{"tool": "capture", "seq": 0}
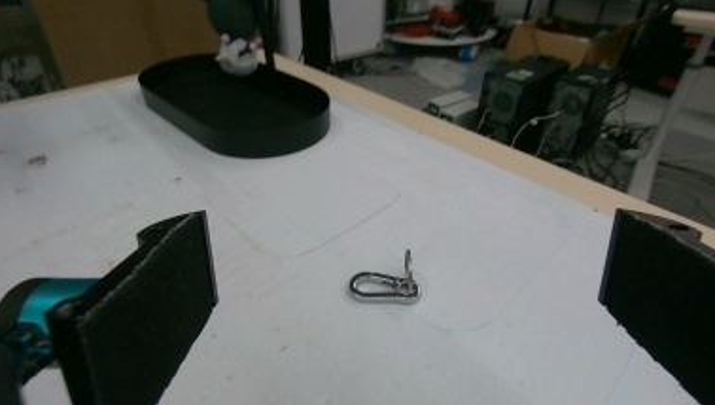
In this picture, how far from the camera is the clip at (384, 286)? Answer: 28cm.
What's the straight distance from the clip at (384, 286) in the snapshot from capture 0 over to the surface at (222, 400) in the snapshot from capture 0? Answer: 12cm.
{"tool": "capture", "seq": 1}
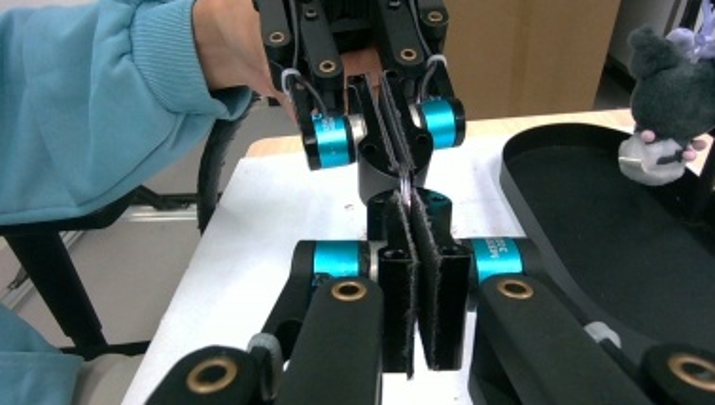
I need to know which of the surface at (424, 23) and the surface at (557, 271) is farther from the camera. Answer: The surface at (557, 271).
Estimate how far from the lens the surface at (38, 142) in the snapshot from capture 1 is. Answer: 31cm.
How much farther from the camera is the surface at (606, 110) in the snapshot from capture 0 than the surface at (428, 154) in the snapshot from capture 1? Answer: 154cm.
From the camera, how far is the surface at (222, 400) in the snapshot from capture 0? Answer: 22cm.
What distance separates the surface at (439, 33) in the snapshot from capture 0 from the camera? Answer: 278cm.
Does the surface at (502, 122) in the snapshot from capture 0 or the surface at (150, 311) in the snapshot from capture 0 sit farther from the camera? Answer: The surface at (502, 122) in the snapshot from capture 0.
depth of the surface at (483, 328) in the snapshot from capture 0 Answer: 25cm.
